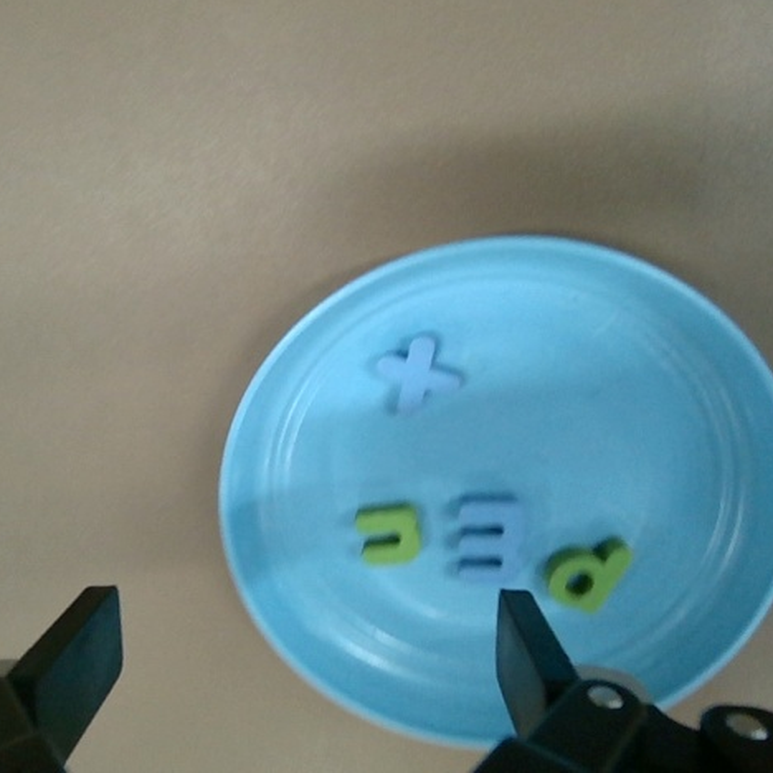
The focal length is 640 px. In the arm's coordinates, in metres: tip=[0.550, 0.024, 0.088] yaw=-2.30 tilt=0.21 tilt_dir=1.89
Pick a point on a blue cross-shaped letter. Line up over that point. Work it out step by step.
Blue cross-shaped letter: at (418, 377)
Going straight down, the gripper lands at: (346, 480)
Gap right in the image ≈ 0.029 m
Gap up in the image ≈ 0.043 m
Image right, in the arm's axes = (cos(yaw), sin(yaw)) = (cos(-2.30), sin(-2.30)) = (-0.666, -0.746)
Image up, in the arm's axes = (-sin(yaw), cos(yaw)) = (0.746, -0.666)
Move = gap right × image right + gap up × image up = 0.029 × (-0.666, -0.746) + 0.043 × (0.746, -0.666) = (0.013, -0.050) m
Target = tip + move = (0.550, 0.024) + (0.013, -0.050) = (0.563, -0.026) m
Distance to move = √(0.013² + (-0.050)²) = 0.052 m
Already lined up (within 0.02 m)? 0.052 ≥ 0.02, so no
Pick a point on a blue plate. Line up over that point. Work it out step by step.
Blue plate: at (602, 400)
Going straight down, the gripper lands at: (346, 480)
Gap right in the image ≈ 0.095 m
Gap up in the image ≈ 0.034 m
Image right, in the arm's axes = (cos(yaw), sin(yaw)) = (cos(-2.30), sin(-2.30)) = (-0.666, -0.746)
Image up, in the arm's axes = (-sin(yaw), cos(yaw)) = (0.746, -0.666)
Move = gap right × image right + gap up × image up = 0.095 × (-0.666, -0.746) + 0.034 × (0.746, -0.666) = (-0.038, -0.094) m
Target = tip + move = (0.550, 0.024) + (-0.038, -0.094) = (0.512, -0.070) m
Distance to move = √((-0.038)² + (-0.094)²) = 0.101 m
Already lined up (within 0.02 m)? 0.101 ≥ 0.02, so no
